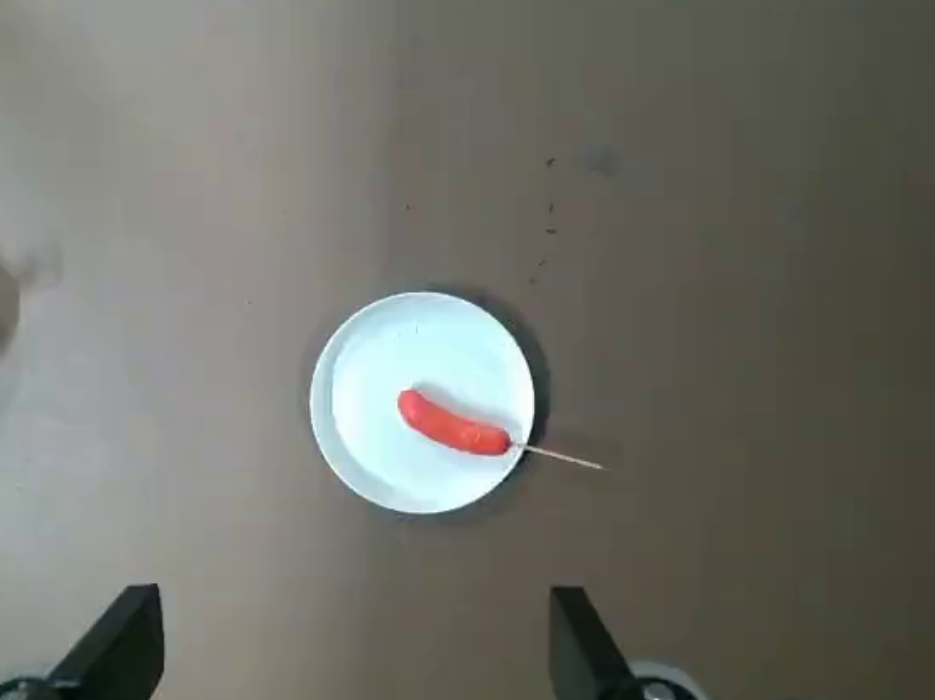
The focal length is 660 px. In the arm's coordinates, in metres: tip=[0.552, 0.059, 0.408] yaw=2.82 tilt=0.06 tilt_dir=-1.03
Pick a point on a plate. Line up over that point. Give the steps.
Plate: pixel (377, 360)
Where the gripper would land: (408, 393)
Error right in the picture: about -0.026 m
Error up in the picture: about 0.025 m
Picture right, in the arm's axes = (cos(yaw), sin(yaw)) = (cos(2.82), sin(2.82)) = (-0.949, 0.316)
Picture up, in the arm's axes = (-sin(yaw), cos(yaw)) = (-0.316, -0.949)
Move = error right * picture right + error up * picture up = -0.026 * (-0.949, 0.316) + 0.025 * (-0.316, -0.949) = (0.017, -0.032) m
New position = tip + move = (0.552, 0.059) + (0.017, -0.032) = (0.569, 0.027) m
Length of the move = sqrt(0.017^2 + (-0.032)^2) = 0.036 m
Lined up before the move (within 0.02 m)? 0.036 >= 0.02, so no
